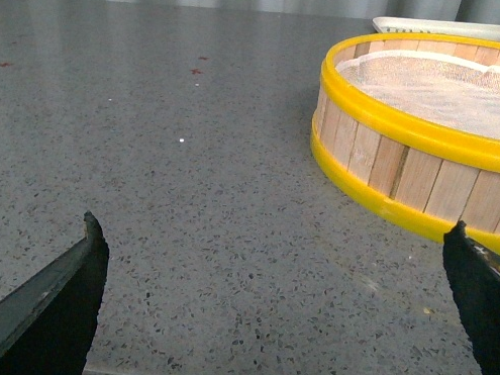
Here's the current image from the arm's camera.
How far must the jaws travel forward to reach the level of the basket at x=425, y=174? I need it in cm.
Around 11.0 centimeters

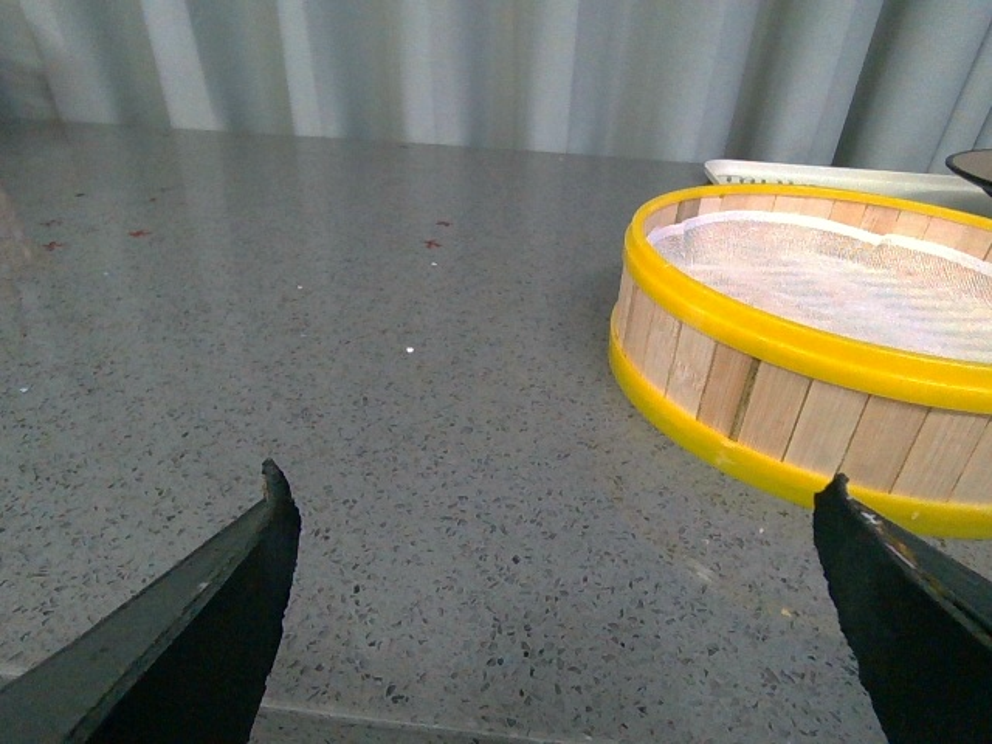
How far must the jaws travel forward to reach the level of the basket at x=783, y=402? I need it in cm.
Around 10.9 centimeters

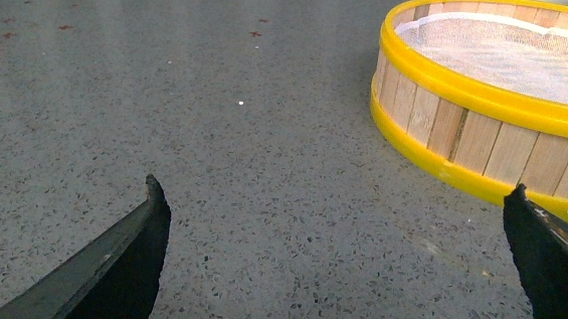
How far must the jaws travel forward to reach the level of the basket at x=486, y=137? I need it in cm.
Around 10.8 centimeters

